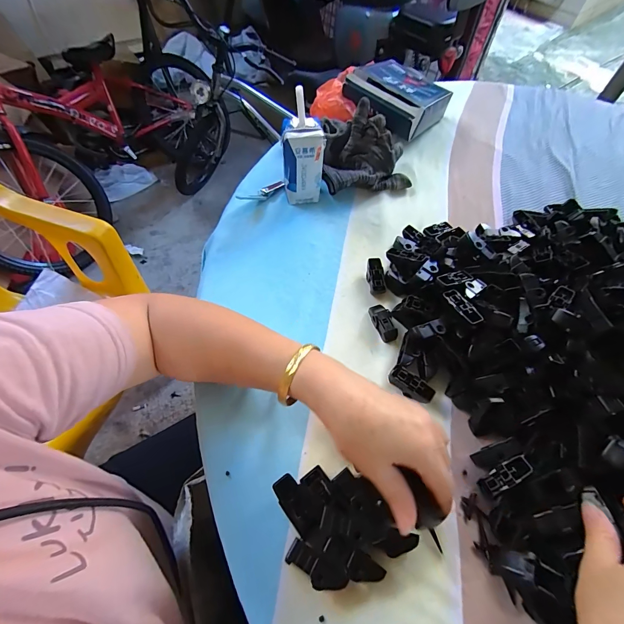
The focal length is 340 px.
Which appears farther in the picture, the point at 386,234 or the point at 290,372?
the point at 386,234

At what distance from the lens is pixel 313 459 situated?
310mm

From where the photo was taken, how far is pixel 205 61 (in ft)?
7.637

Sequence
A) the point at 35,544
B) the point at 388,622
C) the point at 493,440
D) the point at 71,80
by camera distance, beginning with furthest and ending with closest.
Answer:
the point at 71,80
the point at 493,440
the point at 388,622
the point at 35,544

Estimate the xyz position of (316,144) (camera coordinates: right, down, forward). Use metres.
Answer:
(0.005, -0.204, 0.410)

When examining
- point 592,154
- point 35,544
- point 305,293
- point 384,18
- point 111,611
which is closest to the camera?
point 35,544

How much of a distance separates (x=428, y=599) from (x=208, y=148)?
1.775m

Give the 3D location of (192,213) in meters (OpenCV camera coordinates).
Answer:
(-0.592, -0.490, 1.663)

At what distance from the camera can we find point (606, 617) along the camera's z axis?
0.647ft

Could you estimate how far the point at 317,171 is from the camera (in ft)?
1.458

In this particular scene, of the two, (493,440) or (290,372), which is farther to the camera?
(493,440)

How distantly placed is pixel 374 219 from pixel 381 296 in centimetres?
13.2

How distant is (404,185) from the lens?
20.21 inches

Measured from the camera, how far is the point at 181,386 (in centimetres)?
115.1

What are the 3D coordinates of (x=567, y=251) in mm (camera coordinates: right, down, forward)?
(309, -74, 407)

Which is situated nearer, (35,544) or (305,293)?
(35,544)

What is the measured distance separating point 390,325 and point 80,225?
739mm

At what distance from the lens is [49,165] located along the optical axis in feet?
4.426

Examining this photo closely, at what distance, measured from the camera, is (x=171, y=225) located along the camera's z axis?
5.272 ft

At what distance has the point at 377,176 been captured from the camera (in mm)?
496

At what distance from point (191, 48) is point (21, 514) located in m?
2.845

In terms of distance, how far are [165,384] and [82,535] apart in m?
1.005

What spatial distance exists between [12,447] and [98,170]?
188.8 cm
